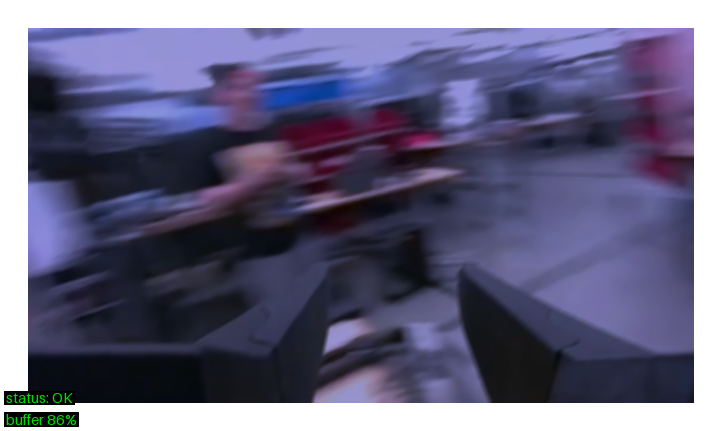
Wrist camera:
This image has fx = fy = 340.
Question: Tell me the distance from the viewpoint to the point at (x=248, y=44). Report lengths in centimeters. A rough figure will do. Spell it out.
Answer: three hundred fifty-one centimetres

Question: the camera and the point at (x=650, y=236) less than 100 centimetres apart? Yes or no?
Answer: no

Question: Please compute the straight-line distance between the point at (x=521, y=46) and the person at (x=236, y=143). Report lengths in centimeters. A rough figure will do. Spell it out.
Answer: four hundred one centimetres

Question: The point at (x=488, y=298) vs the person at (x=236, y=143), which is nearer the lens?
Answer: the point at (x=488, y=298)

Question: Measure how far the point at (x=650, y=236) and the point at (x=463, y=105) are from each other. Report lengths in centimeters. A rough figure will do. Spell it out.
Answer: two hundred thirty centimetres

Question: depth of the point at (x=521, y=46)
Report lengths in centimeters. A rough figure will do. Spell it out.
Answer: four hundred two centimetres

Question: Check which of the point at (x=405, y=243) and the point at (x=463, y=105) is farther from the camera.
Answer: the point at (x=463, y=105)

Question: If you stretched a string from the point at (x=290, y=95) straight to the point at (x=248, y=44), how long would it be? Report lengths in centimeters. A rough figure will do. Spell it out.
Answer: sixty-six centimetres

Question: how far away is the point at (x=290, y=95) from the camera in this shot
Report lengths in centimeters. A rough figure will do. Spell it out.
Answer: three hundred sixty-five centimetres

